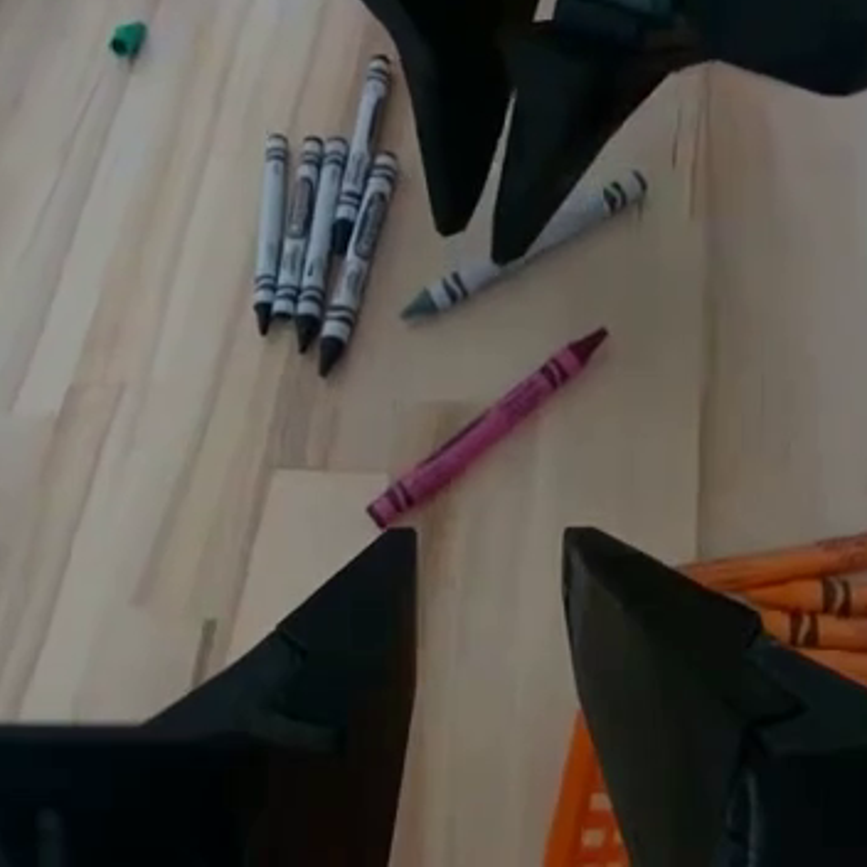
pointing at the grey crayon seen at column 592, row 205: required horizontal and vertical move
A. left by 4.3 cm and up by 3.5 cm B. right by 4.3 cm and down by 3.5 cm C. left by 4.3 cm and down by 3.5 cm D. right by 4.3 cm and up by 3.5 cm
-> D.
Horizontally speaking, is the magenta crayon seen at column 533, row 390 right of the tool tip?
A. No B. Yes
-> B.
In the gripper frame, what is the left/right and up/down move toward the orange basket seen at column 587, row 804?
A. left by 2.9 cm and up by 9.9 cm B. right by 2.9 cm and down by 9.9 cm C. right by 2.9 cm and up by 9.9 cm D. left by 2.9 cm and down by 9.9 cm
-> B.
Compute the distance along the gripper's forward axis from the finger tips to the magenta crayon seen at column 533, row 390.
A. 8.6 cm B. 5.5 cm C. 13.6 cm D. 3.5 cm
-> C.
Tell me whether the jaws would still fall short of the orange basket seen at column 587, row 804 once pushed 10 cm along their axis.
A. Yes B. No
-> B.
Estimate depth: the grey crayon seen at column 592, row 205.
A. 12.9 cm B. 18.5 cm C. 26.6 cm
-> C.
